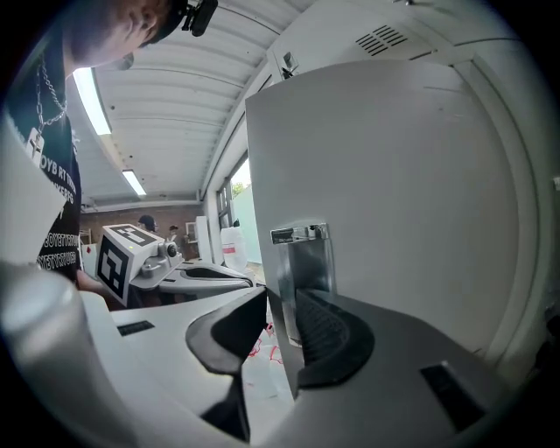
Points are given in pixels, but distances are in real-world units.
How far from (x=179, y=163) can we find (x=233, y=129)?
63.92 inches

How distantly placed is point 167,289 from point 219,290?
2.30 inches

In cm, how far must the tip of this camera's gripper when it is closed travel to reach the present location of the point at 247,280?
6.7

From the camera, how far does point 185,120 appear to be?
1341mm

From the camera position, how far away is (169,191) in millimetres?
3291

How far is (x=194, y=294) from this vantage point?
0.119m

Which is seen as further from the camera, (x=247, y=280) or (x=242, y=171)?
(x=242, y=171)

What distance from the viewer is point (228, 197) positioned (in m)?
2.762

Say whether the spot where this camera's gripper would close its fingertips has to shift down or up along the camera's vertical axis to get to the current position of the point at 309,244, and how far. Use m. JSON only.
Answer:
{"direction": "up", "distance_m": 0.036}

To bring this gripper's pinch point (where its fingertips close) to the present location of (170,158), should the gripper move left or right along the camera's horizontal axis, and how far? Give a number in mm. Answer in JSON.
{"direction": "left", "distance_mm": 2184}

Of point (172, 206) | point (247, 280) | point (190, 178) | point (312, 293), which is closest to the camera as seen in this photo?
point (312, 293)

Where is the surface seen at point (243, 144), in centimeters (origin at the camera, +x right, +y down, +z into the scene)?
(-58.2, -121.0, 182.9)

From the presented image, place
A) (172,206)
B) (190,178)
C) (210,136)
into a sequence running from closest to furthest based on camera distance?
(210,136)
(190,178)
(172,206)

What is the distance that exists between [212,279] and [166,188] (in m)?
4.510

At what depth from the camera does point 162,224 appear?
3309mm

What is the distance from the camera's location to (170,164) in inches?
84.54

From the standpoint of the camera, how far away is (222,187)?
3.275 metres

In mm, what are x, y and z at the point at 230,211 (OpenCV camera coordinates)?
(-1098, -252, 2742)

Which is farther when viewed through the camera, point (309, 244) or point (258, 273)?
point (258, 273)

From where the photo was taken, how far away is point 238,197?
8.088ft

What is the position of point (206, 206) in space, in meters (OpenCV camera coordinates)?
(-2.126, -0.484, 3.470)

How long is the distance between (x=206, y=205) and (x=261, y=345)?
386.0cm

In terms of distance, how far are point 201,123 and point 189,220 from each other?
3.268 m

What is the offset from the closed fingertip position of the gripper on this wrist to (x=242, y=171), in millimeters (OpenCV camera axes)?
(-694, -984, 2159)

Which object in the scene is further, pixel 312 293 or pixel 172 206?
pixel 172 206

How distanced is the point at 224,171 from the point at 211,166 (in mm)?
290

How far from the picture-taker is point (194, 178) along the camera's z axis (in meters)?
3.095
